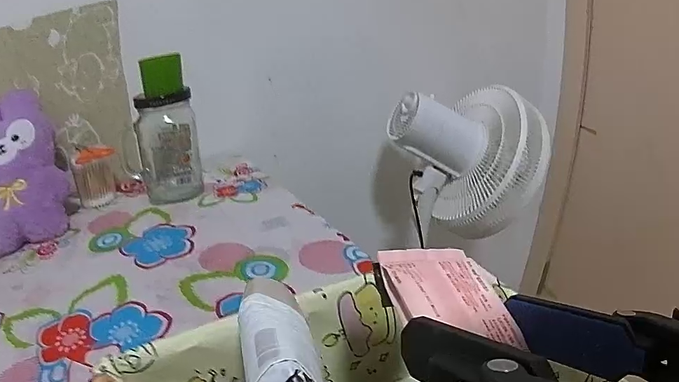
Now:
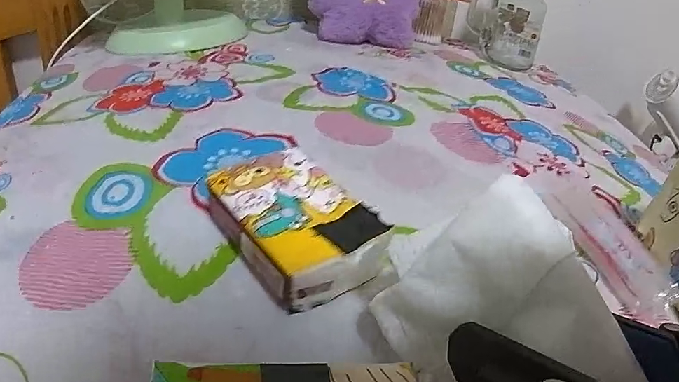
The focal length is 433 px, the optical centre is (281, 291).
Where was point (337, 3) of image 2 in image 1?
out of view
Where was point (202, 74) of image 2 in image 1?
out of view
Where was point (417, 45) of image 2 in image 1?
[79, 219]
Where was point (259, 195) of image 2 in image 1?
out of view
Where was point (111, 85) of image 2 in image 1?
out of view
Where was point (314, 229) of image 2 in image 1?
out of view
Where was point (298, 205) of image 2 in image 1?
out of view
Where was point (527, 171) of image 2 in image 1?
out of view
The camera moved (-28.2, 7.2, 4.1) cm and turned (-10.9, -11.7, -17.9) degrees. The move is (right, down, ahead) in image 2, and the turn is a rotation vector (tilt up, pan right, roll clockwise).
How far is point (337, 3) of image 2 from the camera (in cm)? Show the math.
In image 1: out of view, so can't triangulate
Depth ≈ 42.0 cm
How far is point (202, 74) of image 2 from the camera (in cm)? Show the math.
In image 1: out of view, so can't triangulate
Depth ≈ 34.8 cm
